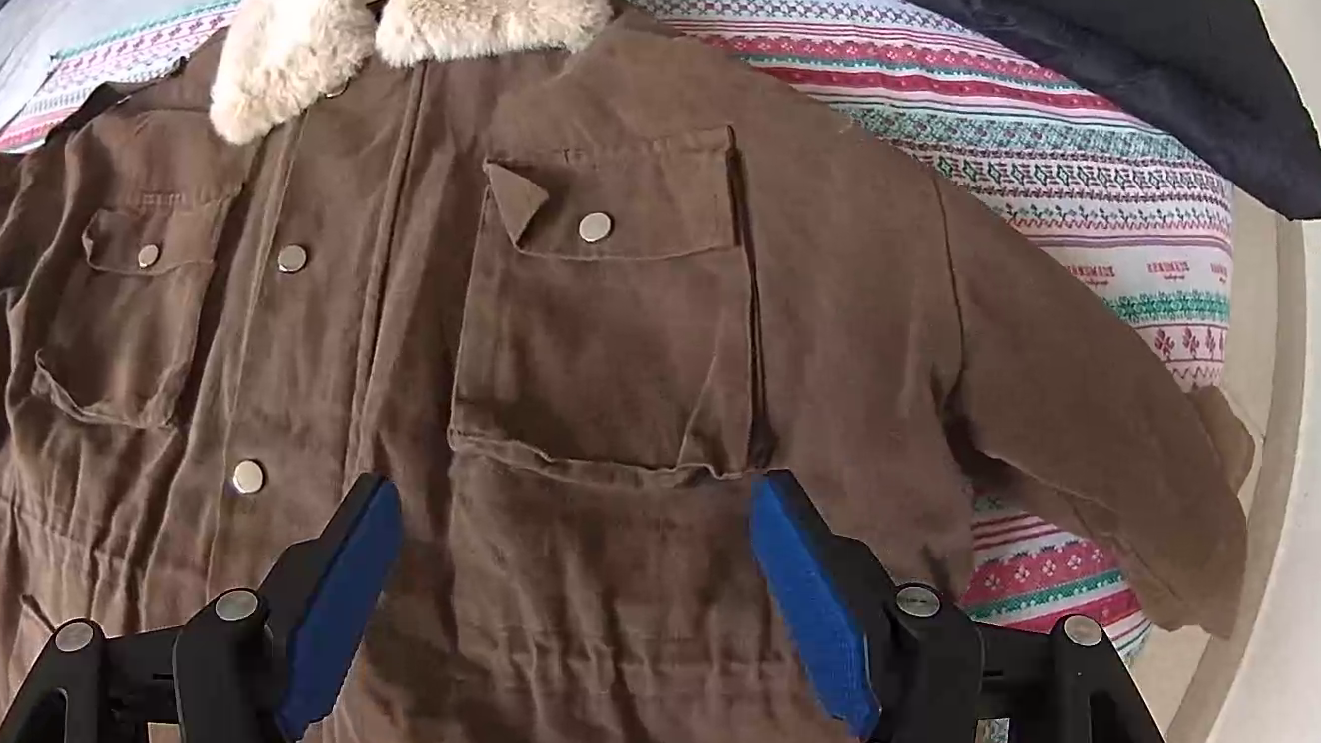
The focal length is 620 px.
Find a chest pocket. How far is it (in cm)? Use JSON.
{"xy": [612, 333], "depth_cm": 23.6}
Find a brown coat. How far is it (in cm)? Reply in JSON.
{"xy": [578, 716], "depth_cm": 17.6}
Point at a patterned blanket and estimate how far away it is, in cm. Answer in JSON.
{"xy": [1088, 180], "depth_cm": 26.3}
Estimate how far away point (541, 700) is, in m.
0.179
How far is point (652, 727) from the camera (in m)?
0.173
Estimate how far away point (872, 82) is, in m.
0.308
